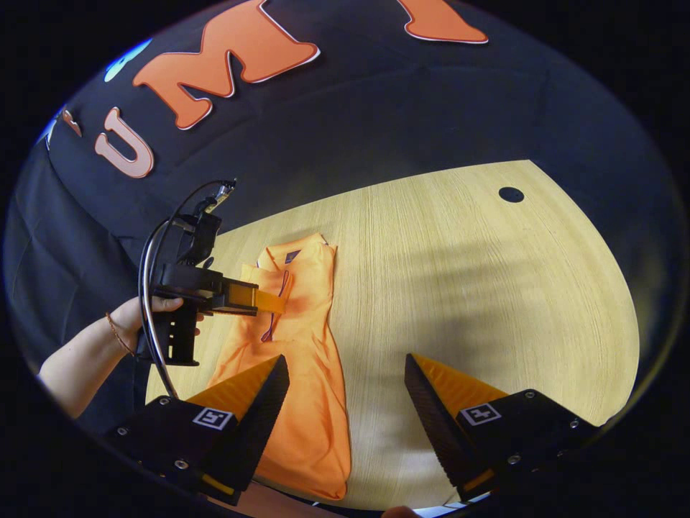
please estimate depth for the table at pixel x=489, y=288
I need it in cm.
I'd say 28.7 centimeters.

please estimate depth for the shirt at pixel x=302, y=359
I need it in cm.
I'd say 32.1 centimeters.

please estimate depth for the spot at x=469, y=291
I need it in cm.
I'd say 29.8 centimeters.

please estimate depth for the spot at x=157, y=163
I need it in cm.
I'd say 43.7 centimeters.

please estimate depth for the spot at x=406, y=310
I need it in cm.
I'd say 32.0 centimeters.

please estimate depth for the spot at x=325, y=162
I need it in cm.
I'd say 48.7 centimeters.

